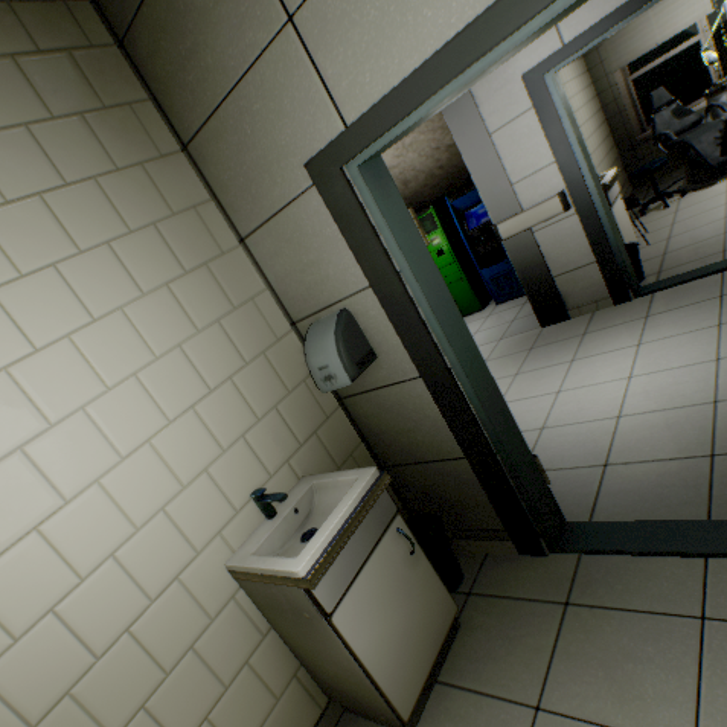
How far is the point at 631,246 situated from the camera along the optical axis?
518 cm

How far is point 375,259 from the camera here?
7.01 ft

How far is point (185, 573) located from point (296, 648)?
63 cm

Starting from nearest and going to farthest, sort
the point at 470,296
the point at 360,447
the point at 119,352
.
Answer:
1. the point at 119,352
2. the point at 360,447
3. the point at 470,296

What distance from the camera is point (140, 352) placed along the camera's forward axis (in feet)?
6.44

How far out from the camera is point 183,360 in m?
2.09

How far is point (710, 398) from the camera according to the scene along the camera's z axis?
9.86ft

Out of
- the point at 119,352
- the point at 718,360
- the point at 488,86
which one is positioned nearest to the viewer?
the point at 119,352

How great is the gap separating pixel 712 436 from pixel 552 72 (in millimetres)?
3181

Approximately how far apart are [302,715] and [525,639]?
3.47 ft

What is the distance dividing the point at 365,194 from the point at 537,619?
6.57 ft

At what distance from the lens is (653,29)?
7833 millimetres

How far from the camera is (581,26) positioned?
4117 mm

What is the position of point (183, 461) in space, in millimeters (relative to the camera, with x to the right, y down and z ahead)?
(-761, 416, 1970)

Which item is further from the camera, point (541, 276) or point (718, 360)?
point (541, 276)

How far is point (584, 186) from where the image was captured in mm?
4576

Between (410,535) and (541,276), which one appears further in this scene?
(541,276)

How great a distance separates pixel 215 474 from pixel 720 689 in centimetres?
198

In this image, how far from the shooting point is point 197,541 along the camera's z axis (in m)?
1.92

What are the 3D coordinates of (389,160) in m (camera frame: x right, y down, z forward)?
(0.31, -2.65, 6.81)

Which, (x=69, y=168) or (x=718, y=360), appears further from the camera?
(x=718, y=360)

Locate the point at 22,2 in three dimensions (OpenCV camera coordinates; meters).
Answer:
(-1.37, -1.43, 1.99)

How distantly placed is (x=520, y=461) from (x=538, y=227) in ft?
10.5
